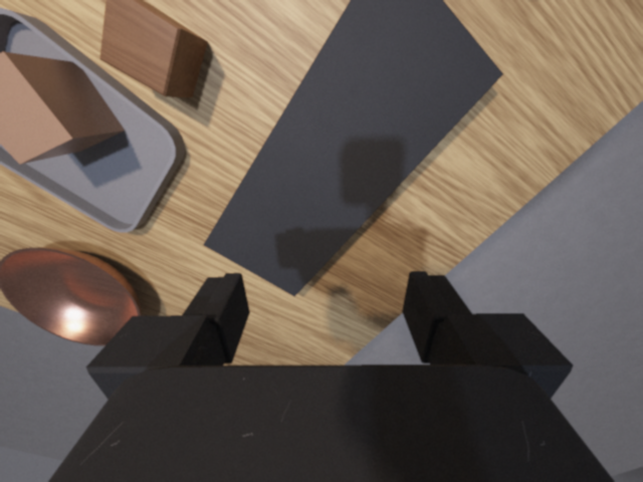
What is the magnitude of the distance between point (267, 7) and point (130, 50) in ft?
0.300

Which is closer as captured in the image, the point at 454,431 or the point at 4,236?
the point at 454,431

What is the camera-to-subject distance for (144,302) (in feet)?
1.001

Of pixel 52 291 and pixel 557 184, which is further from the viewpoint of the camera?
pixel 557 184

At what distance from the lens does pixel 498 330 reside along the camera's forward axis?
0.070 meters

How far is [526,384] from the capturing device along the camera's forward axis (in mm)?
47

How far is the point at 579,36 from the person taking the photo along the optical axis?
17.2 centimetres

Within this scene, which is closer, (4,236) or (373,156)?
(373,156)

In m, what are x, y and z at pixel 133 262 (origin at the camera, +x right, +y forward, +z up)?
(-0.208, 0.275, -0.024)

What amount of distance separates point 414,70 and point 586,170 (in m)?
1.476

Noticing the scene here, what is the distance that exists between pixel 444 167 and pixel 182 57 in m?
0.211

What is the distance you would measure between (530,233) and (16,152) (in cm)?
168.3

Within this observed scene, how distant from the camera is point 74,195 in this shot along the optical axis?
9.15 inches

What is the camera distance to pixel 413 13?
0.151m

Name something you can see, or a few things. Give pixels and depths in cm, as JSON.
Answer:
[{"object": "tray", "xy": [111, 163], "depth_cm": 21.9}, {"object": "cube", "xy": [152, 47], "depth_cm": 14.8}, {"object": "box", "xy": [352, 136], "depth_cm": 18.6}, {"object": "bowl", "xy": [68, 293], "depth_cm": 29.3}]

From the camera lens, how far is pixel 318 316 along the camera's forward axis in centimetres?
31.1

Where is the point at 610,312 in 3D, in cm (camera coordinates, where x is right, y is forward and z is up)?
(176.8, 152.4, -44.0)

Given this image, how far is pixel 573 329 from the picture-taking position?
1.603 m
